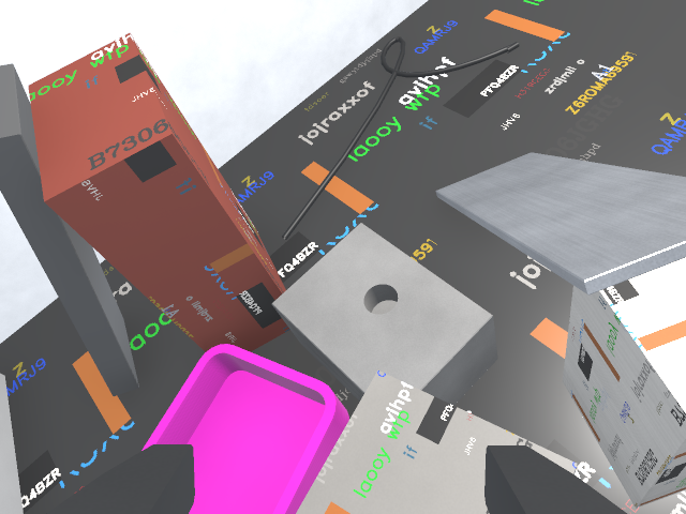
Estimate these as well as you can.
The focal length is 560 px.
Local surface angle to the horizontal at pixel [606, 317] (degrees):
90
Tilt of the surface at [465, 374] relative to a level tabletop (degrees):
90
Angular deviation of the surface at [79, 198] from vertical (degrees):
0
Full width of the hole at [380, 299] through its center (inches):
0.8
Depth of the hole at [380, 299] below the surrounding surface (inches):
0.7
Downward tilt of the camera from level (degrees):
52
